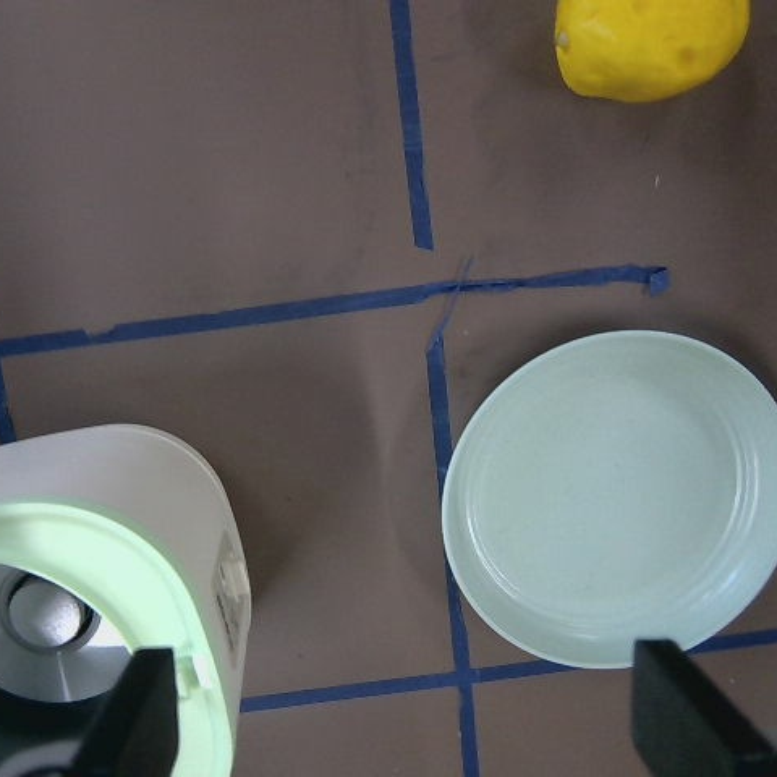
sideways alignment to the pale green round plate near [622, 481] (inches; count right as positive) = 5.8
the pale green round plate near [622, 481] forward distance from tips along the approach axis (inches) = 10.6
